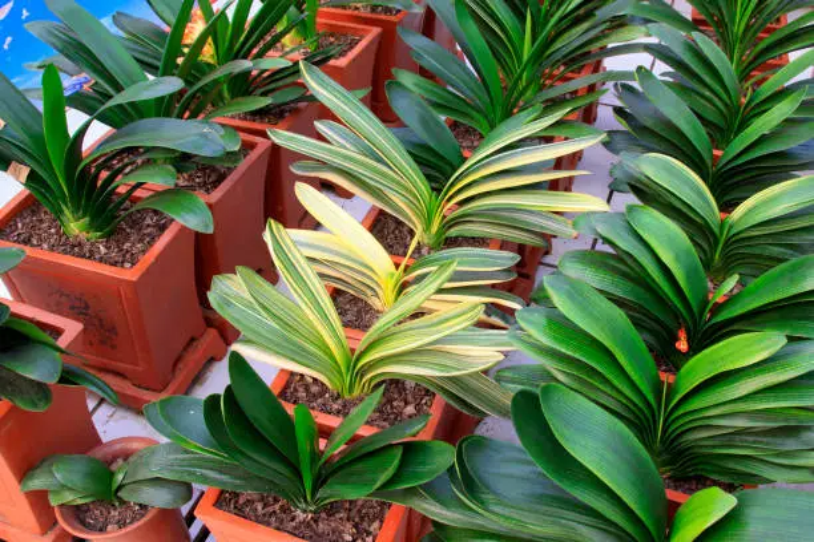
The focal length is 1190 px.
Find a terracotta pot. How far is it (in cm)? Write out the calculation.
Pixel: (234, 219)
Edges: (208, 306), (257, 137)
Apparent size = √((257 − 208)² + (306 − 137)²) = 176 px
True size ≈ 28.8 cm
Distance = focal length × true size ÷ apparent size = 1190 × 28.8 ÷ 176 = 194.7 cm
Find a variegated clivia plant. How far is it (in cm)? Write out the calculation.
Pixel: (452, 198)
Edges: (269, 132), (604, 209)
Apparent size = √((604 − 269)² + (209 − 132)²) = 344 px
True size ≈ 49.3 cm
Distance = focal length × true size ÷ apparent size = 1190 × 49.3 ÷ 344 = 170.5 cm
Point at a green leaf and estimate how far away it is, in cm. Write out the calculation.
Pixel: (180, 209)
Edges: (141, 199), (213, 219)
Apparent size = √((213 − 141)² + (219 − 199)²) = 75 px
True size ≈ 10.6 cm
Distance = focal length × true size ÷ apparent size = 1190 × 10.6 ÷ 75 = 168.2 cm
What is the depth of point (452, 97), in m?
1.928
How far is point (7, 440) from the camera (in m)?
1.542
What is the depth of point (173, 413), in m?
1.446
